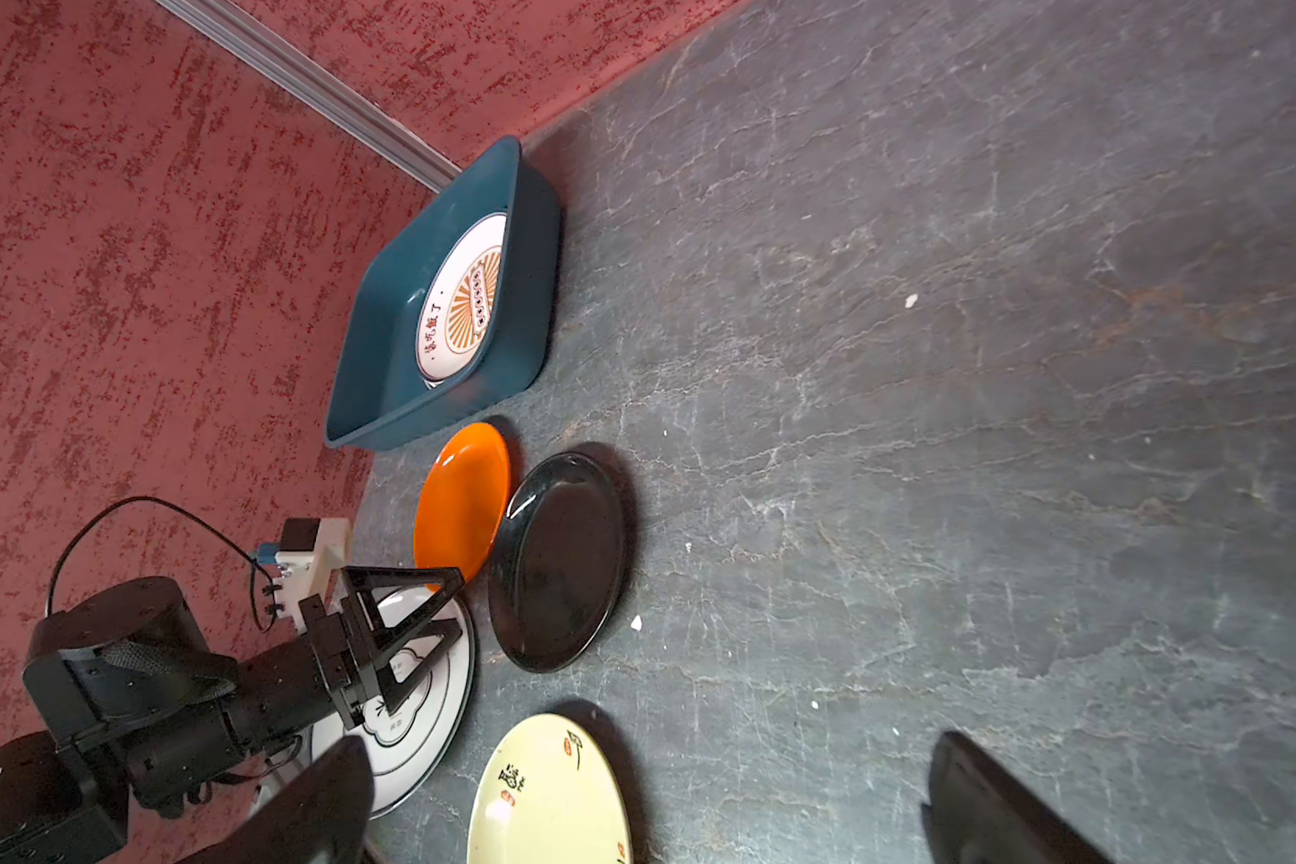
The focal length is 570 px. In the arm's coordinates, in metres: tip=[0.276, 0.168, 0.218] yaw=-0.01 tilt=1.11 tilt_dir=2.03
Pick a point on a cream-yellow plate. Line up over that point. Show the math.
Cream-yellow plate: pixel (551, 847)
Spot straight below the gripper: (975, 756)
Gap right in the image ≈ -0.258 m
Gap up in the image ≈ -0.049 m
Image right, in the arm's axes = (cos(yaw), sin(yaw)) = (cos(-0.01), sin(-0.01)) = (1.000, -0.010)
Image up, in the arm's axes = (-sin(yaw), cos(yaw)) = (0.010, 1.000)
Move = gap right × image right + gap up × image up = -0.258 × (1.000, -0.010) + (-0.049) × (0.010, 1.000) = (-0.258, -0.046) m
Goal = tip + move = (0.276, 0.168) + (-0.258, -0.046) = (0.018, 0.122) m
Distance to move = √((-0.258)² + (-0.046)²) = 0.262 m
Lined up before moving (within 0.02 m)? 0.262 ≥ 0.02, so no
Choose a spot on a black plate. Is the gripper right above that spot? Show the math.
Black plate: pixel (557, 570)
Spot straight below the gripper: (975, 756)
Gap right in the image ≈ -0.253 m
Gap up in the image ≈ 0.117 m
Image right, in the arm's axes = (cos(yaw), sin(yaw)) = (cos(-0.01), sin(-0.01)) = (1.000, -0.010)
Image up, in the arm's axes = (-sin(yaw), cos(yaw)) = (0.010, 1.000)
Move = gap right × image right + gap up × image up = -0.253 × (1.000, -0.010) + 0.117 × (0.010, 1.000) = (-0.252, 0.120) m
Goal = tip + move = (0.276, 0.168) + (-0.252, 0.120) = (0.024, 0.288) m
Distance to move = √((-0.252)² + 0.120²) = 0.279 m
Lined up (within 0.02 m)? 0.279 ≥ 0.02, so no
